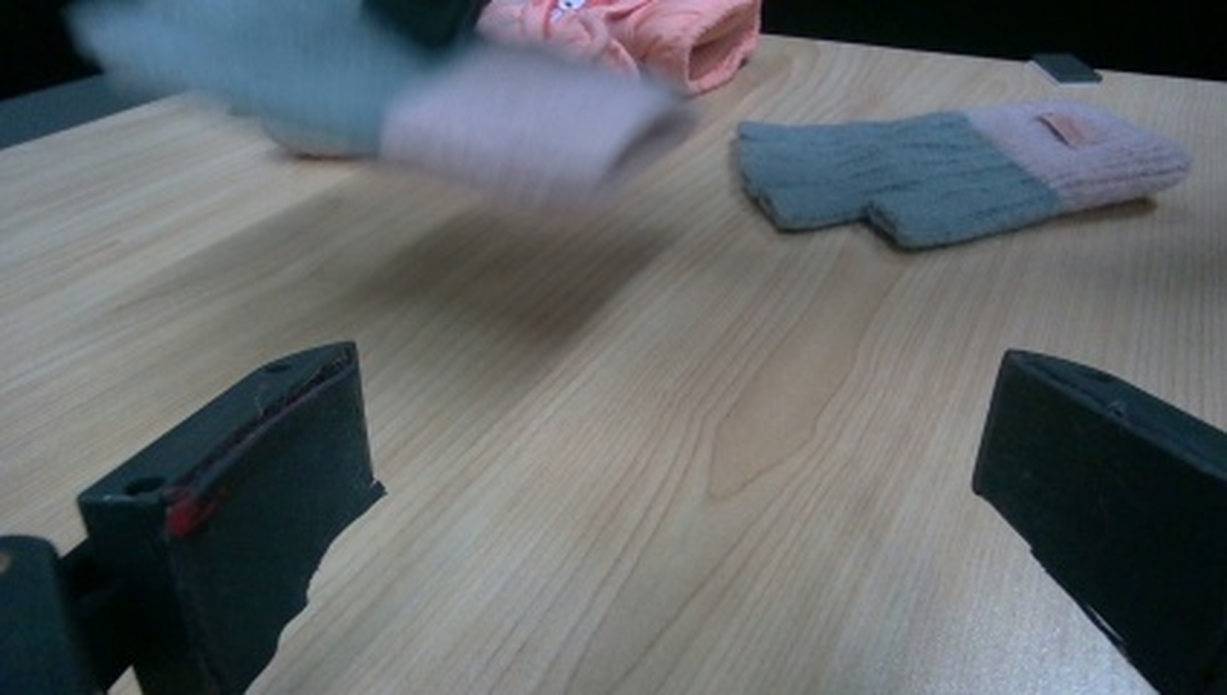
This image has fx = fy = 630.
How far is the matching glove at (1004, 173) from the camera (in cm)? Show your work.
True size ~ 16.8 cm
Edge pixels: (747, 191), (1188, 161)
Size in pixels = sqrt((1188 - 747)**2 + (191 - 161)**2) = 442 px
Distance from the camera = focal length * true size / size in pixels = 630 * 16.8 / 442 = 23.9 cm
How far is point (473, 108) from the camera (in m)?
0.158
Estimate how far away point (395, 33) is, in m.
0.166
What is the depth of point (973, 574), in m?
0.133
